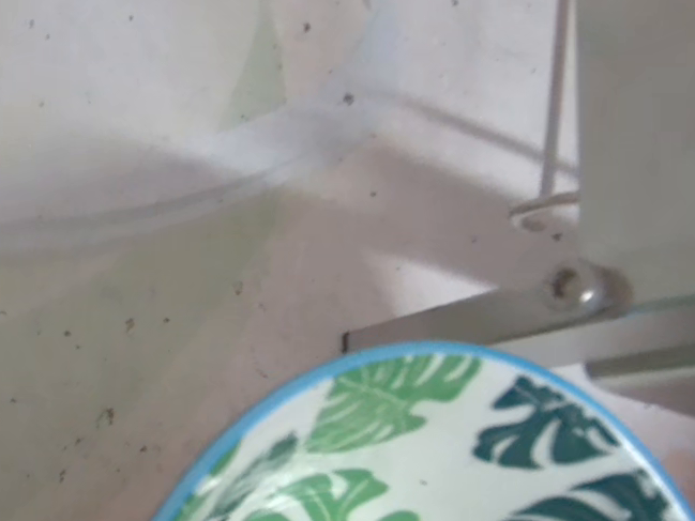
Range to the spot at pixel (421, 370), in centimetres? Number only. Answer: 11.8
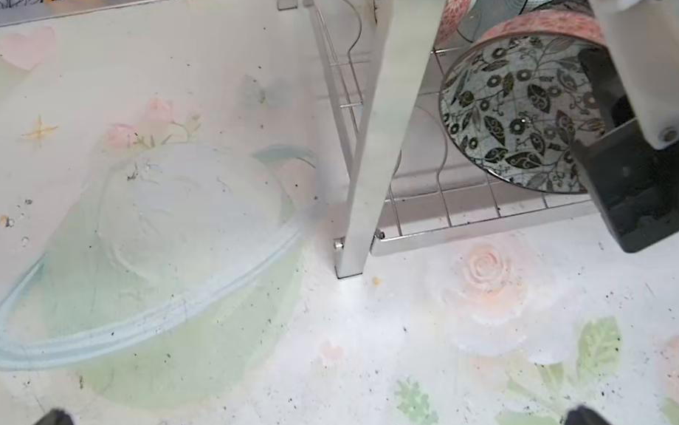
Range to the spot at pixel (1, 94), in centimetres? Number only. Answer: 42.7
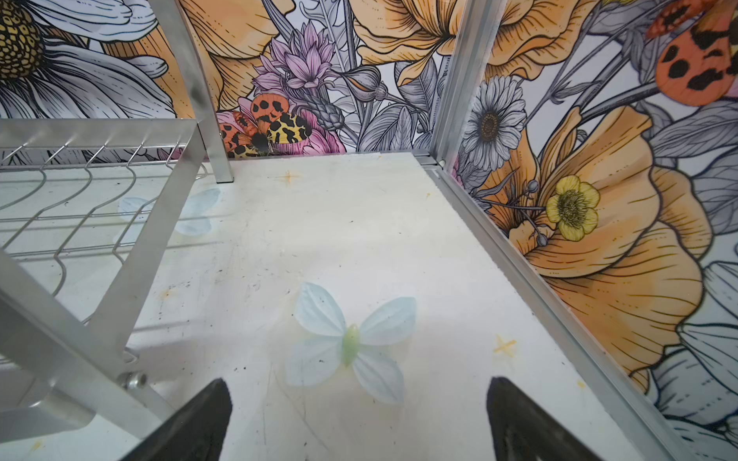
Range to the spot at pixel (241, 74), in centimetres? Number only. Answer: 35.5
